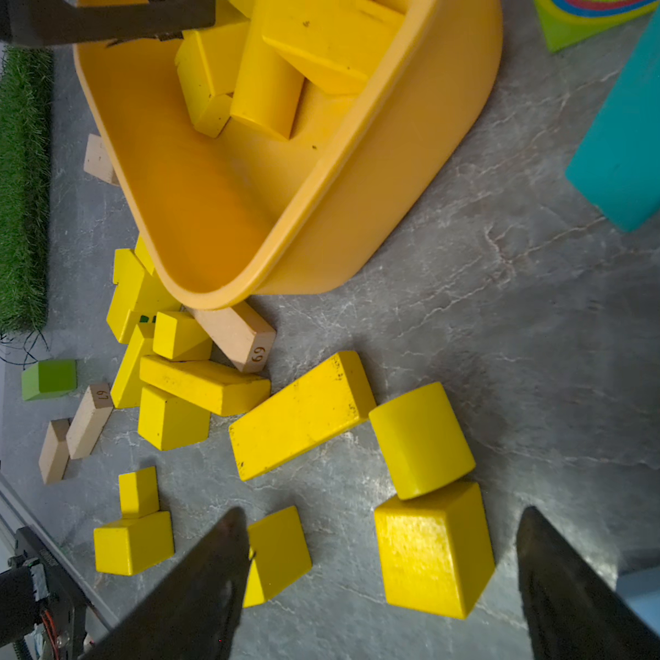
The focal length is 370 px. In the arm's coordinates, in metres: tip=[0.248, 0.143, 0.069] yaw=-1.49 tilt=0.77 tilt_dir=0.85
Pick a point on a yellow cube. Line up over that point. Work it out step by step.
Yellow cube: pixel (434, 549)
Going straight down, the gripper lands at: (434, 492)
Gap right in the picture ≈ 0.002 m
Gap up in the picture ≈ -0.016 m
Picture right, in the arm's axes = (cos(yaw), sin(yaw)) = (cos(-1.49), sin(-1.49)) = (0.081, -0.997)
Picture up, in the arm's axes = (-sin(yaw), cos(yaw)) = (0.997, 0.081)
Move = gap right · picture right + gap up · picture up = 0.002 · (0.081, -0.997) + (-0.016) · (0.997, 0.081) = (-0.016, -0.003) m
Goal = tip + move = (0.248, 0.143) + (-0.016, -0.003) = (0.232, 0.140) m
Distance to move = √((-0.016)² + (-0.003)²) = 0.016 m
Lined up before the move (within 0.02 m)? 0.016 < 0.02, so yes
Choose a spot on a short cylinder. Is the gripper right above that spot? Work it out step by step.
Short cylinder: pixel (418, 440)
Going straight down, the gripper lands at: (434, 492)
Gap right in the picture ≈ -0.006 m
Gap up in the picture ≈ 0.015 m
Picture right, in the arm's axes = (cos(yaw), sin(yaw)) = (cos(-1.49), sin(-1.49)) = (0.081, -0.997)
Picture up, in the arm's axes = (-sin(yaw), cos(yaw)) = (0.997, 0.081)
Move = gap right · picture right + gap up · picture up = -0.006 · (0.081, -0.997) + 0.015 · (0.997, 0.081) = (0.014, 0.007) m
Goal = tip + move = (0.248, 0.143) + (0.014, 0.007) = (0.262, 0.150) m
Distance to move = √(0.014² + 0.007²) = 0.016 m
Lined up (within 0.02 m)? 0.016 < 0.02, so yes
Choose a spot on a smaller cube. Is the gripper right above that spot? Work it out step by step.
Smaller cube: pixel (275, 554)
Going straight down, the gripper lands at: (434, 492)
Gap right in the picture ≈ -0.087 m
Gap up in the picture ≈ -0.048 m
Picture right, in the arm's axes = (cos(yaw), sin(yaw)) = (cos(-1.49), sin(-1.49)) = (0.081, -0.997)
Picture up, in the arm's axes = (-sin(yaw), cos(yaw)) = (0.997, 0.081)
Move = gap right · picture right + gap up · picture up = -0.087 · (0.081, -0.997) + (-0.048) · (0.997, 0.081) = (-0.055, 0.083) m
Goal = tip + move = (0.248, 0.143) + (-0.055, 0.083) = (0.193, 0.226) m
Distance to move = √((-0.055)² + 0.083²) = 0.100 m
Lined up (within 0.02 m)? 0.100 ≥ 0.02, so no
